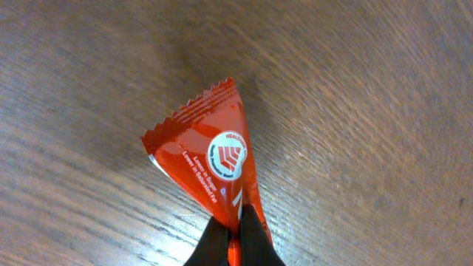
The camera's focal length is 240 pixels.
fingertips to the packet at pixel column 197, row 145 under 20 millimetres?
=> nope
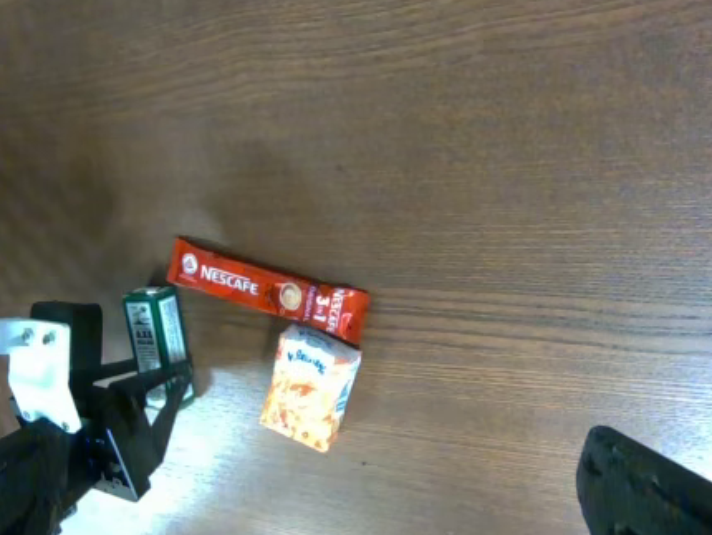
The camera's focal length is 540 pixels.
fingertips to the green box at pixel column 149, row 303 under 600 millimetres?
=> yep
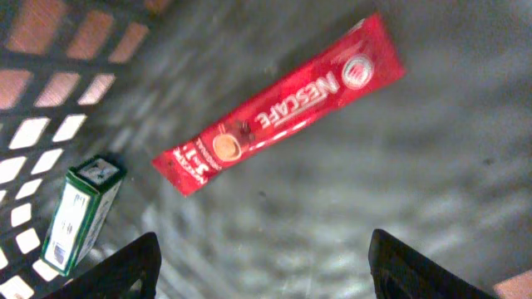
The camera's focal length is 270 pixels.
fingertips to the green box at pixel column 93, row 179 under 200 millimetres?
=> yep
